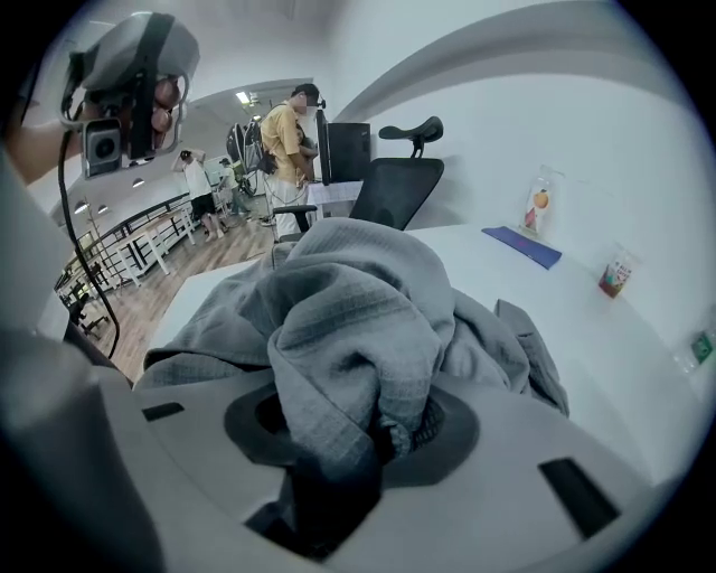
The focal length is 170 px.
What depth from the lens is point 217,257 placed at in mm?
2244

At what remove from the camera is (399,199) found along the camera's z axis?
2.331 ft

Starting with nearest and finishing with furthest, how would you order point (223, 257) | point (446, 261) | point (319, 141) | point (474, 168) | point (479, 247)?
point (446, 261)
point (479, 247)
point (474, 168)
point (319, 141)
point (223, 257)

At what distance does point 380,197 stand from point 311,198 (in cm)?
79.1

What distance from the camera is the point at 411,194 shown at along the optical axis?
2.163ft

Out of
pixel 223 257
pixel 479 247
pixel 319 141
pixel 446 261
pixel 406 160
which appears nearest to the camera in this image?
pixel 446 261

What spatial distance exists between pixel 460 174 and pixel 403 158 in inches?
11.71

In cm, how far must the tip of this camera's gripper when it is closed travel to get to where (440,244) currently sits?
34.3

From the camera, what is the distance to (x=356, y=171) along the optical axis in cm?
135.4

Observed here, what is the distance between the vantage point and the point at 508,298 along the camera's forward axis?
0.211 metres

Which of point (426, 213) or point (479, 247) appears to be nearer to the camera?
point (479, 247)

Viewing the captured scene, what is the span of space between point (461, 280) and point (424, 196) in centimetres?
49.5

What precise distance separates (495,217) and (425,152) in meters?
0.572

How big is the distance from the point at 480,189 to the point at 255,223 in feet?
13.787

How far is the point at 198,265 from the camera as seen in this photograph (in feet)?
6.848

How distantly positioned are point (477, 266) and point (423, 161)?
0.615m

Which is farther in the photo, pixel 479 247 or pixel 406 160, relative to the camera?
pixel 406 160

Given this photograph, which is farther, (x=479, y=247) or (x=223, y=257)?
(x=223, y=257)

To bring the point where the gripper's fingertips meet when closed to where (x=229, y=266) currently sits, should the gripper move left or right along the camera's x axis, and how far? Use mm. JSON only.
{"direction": "left", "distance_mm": 255}

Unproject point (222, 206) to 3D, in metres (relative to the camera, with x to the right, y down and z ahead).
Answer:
(-3.314, -1.920, 3.392)

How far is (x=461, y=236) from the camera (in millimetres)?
383

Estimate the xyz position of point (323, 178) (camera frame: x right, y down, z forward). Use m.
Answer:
(-0.196, -0.679, 0.988)

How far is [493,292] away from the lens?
0.223 metres

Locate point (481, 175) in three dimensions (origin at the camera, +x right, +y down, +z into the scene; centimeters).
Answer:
(54.9, -46.4, 55.1)

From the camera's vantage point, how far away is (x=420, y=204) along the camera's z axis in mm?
613

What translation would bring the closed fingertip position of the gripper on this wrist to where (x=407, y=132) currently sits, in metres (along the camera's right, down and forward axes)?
(0.256, -0.750, 0.504)
